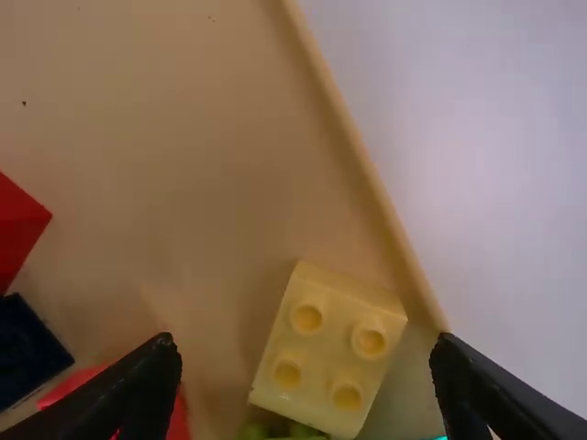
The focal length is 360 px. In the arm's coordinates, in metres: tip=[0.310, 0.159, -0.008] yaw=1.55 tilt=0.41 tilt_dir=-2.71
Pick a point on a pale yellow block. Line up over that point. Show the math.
Pale yellow block: at (326, 357)
Going straight down, the gripper lands at: (303, 353)
Offset right in the picture ≈ 0.006 m
Offset up in the picture ≈ 0.000 m
Picture right, in the arm's axes = (cos(yaw), sin(yaw)) = (cos(1.55), sin(1.55)) = (0.021, 1.000)
Picture up, in the arm's axes = (-sin(yaw), cos(yaw)) = (-1.000, 0.021)
Move = offset right × picture right + offset up × picture up = 0.006 × (0.021, 1.000) + 0.000 × (-1.000, 0.021) = (0.000, 0.006) m
Goal = tip + move = (0.310, 0.159) + (0.000, 0.006) = (0.310, 0.165) m
Length of the move = √(0.000² + 0.006²) = 0.006 m
Lined up before moving (within 0.02 m)? 0.006 < 0.02, so yes
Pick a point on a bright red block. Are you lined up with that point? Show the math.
Bright red block: at (14, 230)
Going straight down, the gripper lands at: (303, 353)
Offset right in the picture ≈ -0.091 m
Offset up in the picture ≈ 0.032 m
Picture right, in the arm's axes = (cos(yaw), sin(yaw)) = (cos(1.55), sin(1.55)) = (0.021, 1.000)
Picture up, in the arm's axes = (-sin(yaw), cos(yaw)) = (-1.000, 0.021)
Move = offset right × picture right + offset up × picture up = -0.091 × (0.021, 1.000) + 0.032 × (-1.000, 0.021) = (-0.034, -0.090) m
Goal = tip + move = (0.310, 0.159) + (-0.034, -0.090) = (0.276, 0.069) m
Length of the move = √((-0.034)² + (-0.090)²) = 0.096 m
Lined up (within 0.02 m)? 0.096 ≥ 0.02, so no
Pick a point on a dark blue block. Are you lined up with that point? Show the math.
Dark blue block: at (27, 348)
Going straight down, the gripper lands at: (303, 353)
Offset right in the picture ≈ -0.089 m
Offset up in the picture ≈ -0.006 m
Picture right, in the arm's axes = (cos(yaw), sin(yaw)) = (cos(1.55), sin(1.55)) = (0.021, 1.000)
Picture up, in the arm's axes = (-sin(yaw), cos(yaw)) = (-1.000, 0.021)
Move = offset right × picture right + offset up × picture up = -0.089 × (0.021, 1.000) + (-0.006) × (-1.000, 0.021) = (0.004, -0.089) m
Goal = tip + move = (0.310, 0.159) + (0.004, -0.089) = (0.314, 0.070) m
Length of the move = √(0.004² + (-0.089)²) = 0.089 m
Lined up (within 0.02 m)? 0.089 ≥ 0.02, so no
